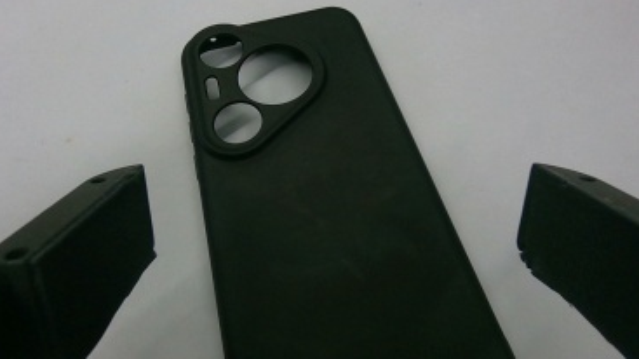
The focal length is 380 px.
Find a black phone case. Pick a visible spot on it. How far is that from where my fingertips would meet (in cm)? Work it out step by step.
Where the fingertips would meet: pixel (336, 175), depth: about 11.4 cm
Black phone case: pixel (347, 283), depth: about 11.4 cm
Forward = object depth - fingertip depth = 11.4 - 11.4 = 0.0 cm
Right of the fingertips: about 0.3 cm
Down from the fingertips: about 3.3 cm
Straight-line distance = sqrt(forward^2 + right^2 + down^2) = sqrt(0.0^2 + 0.3^2 + 3.3^2) = 3.3 cm
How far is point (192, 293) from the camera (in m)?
0.121
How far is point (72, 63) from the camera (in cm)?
16.9
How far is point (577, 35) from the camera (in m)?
0.169
